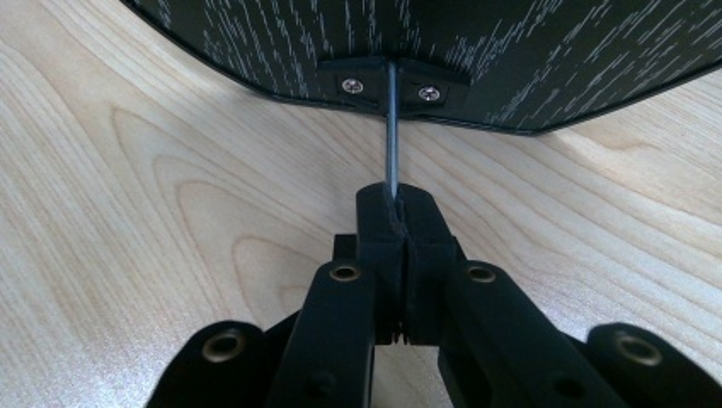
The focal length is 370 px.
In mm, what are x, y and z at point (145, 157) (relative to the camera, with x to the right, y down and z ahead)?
(-74, -16, 126)

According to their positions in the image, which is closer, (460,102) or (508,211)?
(460,102)

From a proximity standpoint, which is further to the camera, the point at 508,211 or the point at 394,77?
the point at 508,211

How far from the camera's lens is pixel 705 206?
122mm

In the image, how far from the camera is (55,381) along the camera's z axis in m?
0.091

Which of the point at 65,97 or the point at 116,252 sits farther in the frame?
the point at 65,97

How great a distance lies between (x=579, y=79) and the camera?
10.3cm

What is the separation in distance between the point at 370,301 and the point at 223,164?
8.4 centimetres

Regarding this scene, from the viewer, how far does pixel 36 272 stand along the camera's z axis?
105mm

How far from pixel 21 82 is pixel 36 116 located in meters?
0.022

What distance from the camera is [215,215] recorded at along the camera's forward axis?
116 millimetres

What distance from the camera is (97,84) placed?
14.3cm

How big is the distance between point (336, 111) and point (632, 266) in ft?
0.360

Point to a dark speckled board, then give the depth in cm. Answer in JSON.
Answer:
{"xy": [443, 58], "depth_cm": 8.7}

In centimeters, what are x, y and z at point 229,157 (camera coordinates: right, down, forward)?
(-4.5, -1.6, 12.7)

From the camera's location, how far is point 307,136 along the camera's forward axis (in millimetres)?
133

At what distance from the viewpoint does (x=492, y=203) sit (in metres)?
0.121

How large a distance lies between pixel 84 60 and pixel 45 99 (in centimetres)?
2.3
